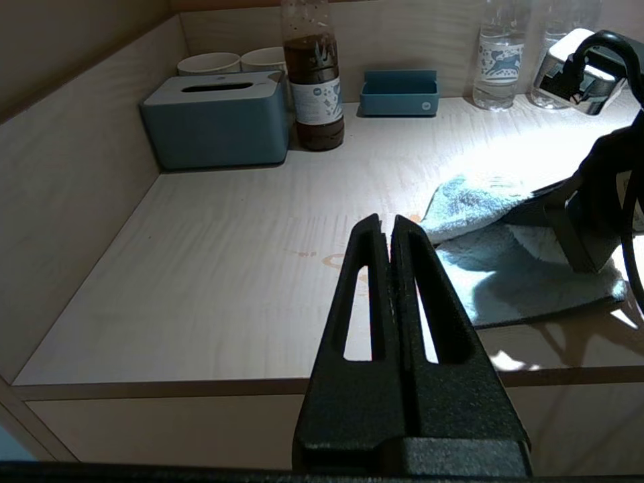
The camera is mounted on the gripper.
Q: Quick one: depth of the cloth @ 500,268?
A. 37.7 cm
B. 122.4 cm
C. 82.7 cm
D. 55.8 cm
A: A
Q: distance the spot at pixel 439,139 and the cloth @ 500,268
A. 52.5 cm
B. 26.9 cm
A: B
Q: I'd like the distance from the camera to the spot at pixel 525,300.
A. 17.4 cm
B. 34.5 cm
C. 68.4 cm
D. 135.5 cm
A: B
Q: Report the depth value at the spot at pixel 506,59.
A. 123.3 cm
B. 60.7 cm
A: B
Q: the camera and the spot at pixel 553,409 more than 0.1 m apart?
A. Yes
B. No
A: A
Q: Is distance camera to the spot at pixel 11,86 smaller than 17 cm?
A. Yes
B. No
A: B
